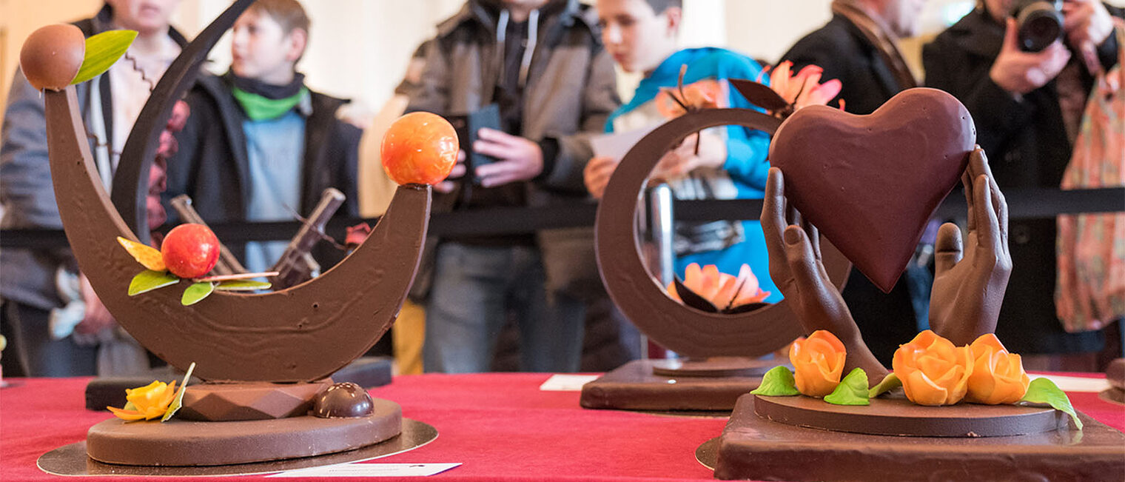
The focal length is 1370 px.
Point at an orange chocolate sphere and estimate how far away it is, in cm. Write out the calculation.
Pixel: (420, 149)
Edge pixels: (383, 166), (456, 132)
Size in pixels = sqrt((456 - 383)^2 + (166 - 132)^2) = 81 px
Actual size ≈ 7.3 cm
Distance = focal length * actual size / size in pixels = 1370 * 7.3 / 81 = 123.5 cm
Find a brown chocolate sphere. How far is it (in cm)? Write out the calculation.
Pixel: (53, 56)
Edge pixels: (29, 81), (78, 28)
Size in pixels = sqrt((78 - 29)^2 + (81 - 28)^2) = 72 px
Actual size ≈ 6.7 cm
Distance = focal length * actual size / size in pixels = 1370 * 6.7 / 72 = 127.5 cm
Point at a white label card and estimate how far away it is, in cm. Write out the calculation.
Pixel: (370, 471)
Edge pixels: (266, 475), (460, 464)
Size in pixels = sqrt((460 - 266)^2 + (475 - 464)^2) = 194 px
Actual size ≈ 16.2 cm
Distance = focal length * actual size / size in pixels = 1370 * 16.2 / 194 = 114.4 cm
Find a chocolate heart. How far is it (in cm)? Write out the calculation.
Pixel: (875, 173)
Edge pixels: (801, 212), (972, 122)
Size in pixels = sqrt((972 - 801)^2 + (212 - 122)^2) = 193 px
Actual size ≈ 16.6 cm
Distance = focal length * actual size / size in pixels = 1370 * 16.6 / 193 = 117.8 cm
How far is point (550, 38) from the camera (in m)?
2.929
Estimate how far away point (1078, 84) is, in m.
2.578
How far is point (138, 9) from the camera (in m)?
2.853
